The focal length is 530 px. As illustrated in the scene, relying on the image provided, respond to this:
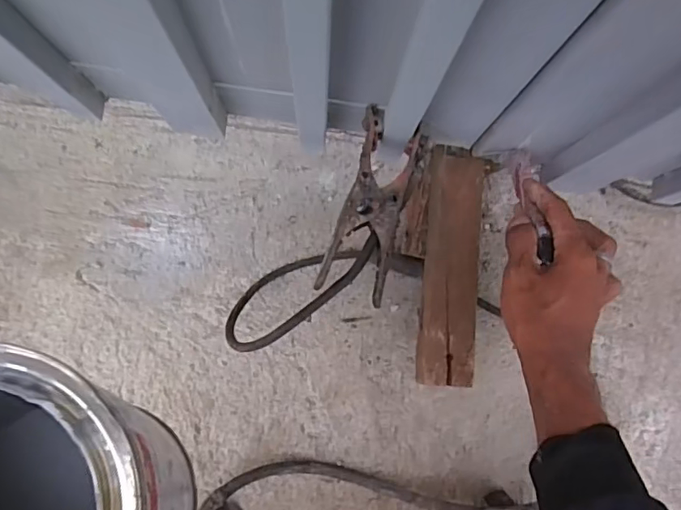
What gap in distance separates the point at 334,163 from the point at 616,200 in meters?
0.35

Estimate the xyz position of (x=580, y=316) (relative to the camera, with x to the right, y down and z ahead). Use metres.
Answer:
(0.167, 0.042, 0.361)

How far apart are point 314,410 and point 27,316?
1.064ft

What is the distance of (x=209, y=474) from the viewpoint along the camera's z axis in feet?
1.93

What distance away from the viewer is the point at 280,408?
1.951 ft

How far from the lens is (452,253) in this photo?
0.53m

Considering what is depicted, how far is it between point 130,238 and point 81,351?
13.2 centimetres

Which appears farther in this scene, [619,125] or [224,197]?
[224,197]

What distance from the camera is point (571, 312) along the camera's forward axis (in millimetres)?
358

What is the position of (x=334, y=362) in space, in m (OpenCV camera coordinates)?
(-0.006, 0.121, 0.600)

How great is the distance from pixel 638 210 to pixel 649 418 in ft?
0.82

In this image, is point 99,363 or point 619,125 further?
point 99,363

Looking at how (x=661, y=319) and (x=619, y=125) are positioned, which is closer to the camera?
(x=619, y=125)

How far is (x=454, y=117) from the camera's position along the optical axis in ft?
1.58

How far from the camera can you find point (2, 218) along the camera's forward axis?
1.966ft

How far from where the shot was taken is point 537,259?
39.2cm

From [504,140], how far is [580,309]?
193mm

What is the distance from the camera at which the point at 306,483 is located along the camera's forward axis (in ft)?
1.93

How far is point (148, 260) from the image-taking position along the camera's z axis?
600mm

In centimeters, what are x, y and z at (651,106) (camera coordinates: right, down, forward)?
(22.6, -10.8, 37.5)

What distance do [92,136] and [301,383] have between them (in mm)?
361
